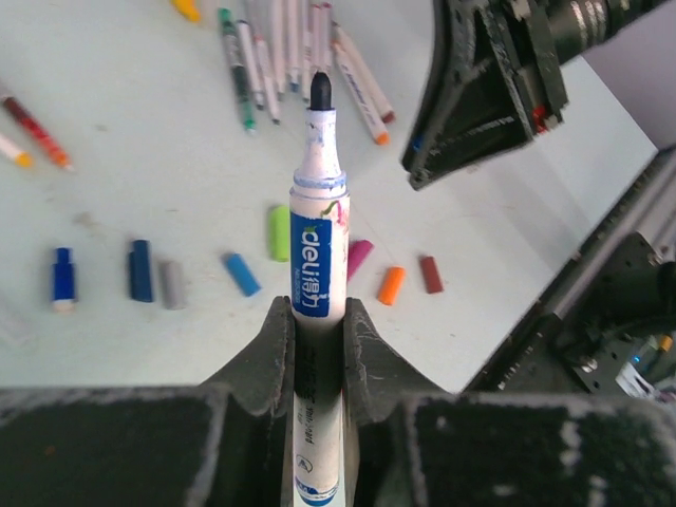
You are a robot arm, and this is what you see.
Any idea how far the spot at pixel (519,145) is from the spot at pixel (645,182), in inches?
14.6
Would you say the spot at pixel (474,151) sits under 20 inches away from the camera? Return a boolean.
True
distance camera the spot at pixel (645,182)
(in inches)
21.7
